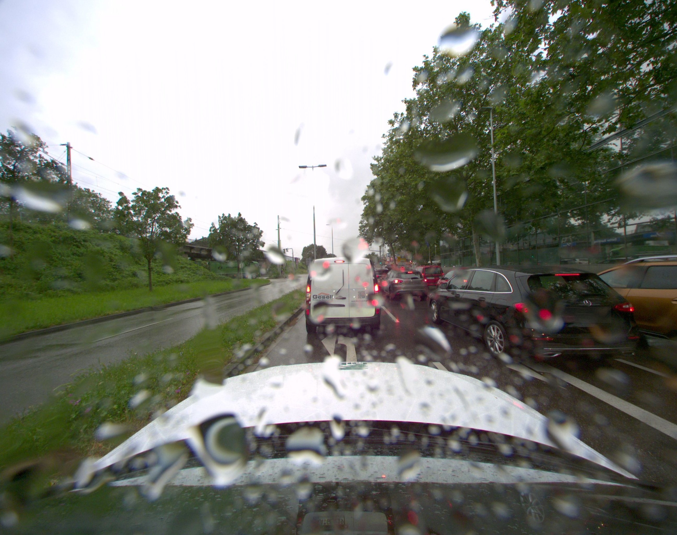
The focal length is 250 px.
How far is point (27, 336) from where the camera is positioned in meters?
7.56

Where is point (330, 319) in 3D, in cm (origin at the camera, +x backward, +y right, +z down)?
(-552, -27, 116)

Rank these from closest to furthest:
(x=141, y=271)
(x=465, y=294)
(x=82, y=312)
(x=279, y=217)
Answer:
1. (x=465, y=294)
2. (x=82, y=312)
3. (x=141, y=271)
4. (x=279, y=217)

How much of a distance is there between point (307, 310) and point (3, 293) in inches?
678

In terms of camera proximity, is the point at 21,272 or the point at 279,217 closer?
the point at 21,272

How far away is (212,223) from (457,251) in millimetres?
37007

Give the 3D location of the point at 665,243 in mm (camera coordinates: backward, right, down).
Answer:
(-14513, 18463, -1285)

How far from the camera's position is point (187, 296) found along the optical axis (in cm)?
1616

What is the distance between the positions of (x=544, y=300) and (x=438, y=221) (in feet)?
70.1

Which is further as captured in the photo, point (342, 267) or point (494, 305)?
point (342, 267)

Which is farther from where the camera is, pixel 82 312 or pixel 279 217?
pixel 279 217

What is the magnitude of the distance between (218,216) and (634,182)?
132 ft

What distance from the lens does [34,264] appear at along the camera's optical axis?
16.6 meters

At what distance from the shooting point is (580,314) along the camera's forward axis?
3540mm

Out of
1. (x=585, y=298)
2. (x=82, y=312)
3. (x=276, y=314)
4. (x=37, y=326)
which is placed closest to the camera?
(x=585, y=298)

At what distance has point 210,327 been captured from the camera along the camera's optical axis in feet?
21.2

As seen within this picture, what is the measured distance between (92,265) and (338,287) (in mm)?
25711

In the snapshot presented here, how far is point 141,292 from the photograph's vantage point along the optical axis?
17.3 meters

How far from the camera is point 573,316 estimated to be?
3.52 metres

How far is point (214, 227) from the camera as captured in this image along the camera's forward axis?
31.5 meters

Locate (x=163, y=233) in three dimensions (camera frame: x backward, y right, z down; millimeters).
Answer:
(-17085, -12137, -2194)

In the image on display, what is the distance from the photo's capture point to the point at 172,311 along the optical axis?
571 inches

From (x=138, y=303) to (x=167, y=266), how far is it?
1801cm
